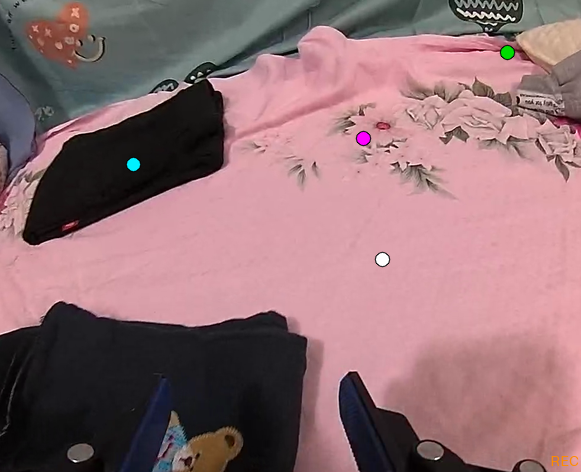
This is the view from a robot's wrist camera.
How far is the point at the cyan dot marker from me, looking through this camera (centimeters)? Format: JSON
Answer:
{"estimate_cm": 36.9}
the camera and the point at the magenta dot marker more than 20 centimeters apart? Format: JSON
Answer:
{"estimate": true}
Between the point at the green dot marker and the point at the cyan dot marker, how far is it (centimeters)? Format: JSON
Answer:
{"estimate_cm": 55.9}
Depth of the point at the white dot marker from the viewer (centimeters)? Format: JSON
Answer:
{"estimate_cm": 24.0}
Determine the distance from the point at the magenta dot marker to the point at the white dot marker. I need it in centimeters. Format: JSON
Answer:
{"estimate_cm": 16.1}
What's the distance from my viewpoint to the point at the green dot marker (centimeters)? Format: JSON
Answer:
{"estimate_cm": 44.3}
